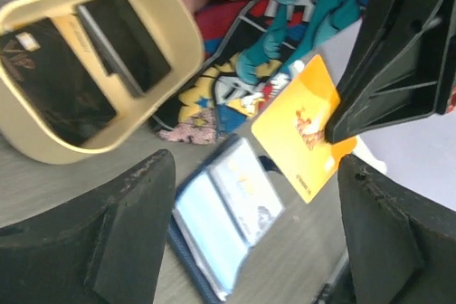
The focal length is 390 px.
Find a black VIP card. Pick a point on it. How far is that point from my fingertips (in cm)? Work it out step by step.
Where the fingertips would meet: at (254, 159), depth ≈ 14.9 cm
Black VIP card: at (44, 67), depth ≈ 26.0 cm
Forward = object depth - fingertip depth = 26.0 - 14.9 = 11.1 cm
Right of the fingertips ≈ -14.2 cm
Down from the fingertips ≈ -4.8 cm
Straight-line distance = sqrt(forward^2 + right^2 + down^2) = sqrt(11.1^2 + (-14.2)^2 + (-4.8)^2) = 18.7 cm
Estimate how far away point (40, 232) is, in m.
0.07
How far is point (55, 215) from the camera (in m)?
0.09
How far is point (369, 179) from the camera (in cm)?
10.9
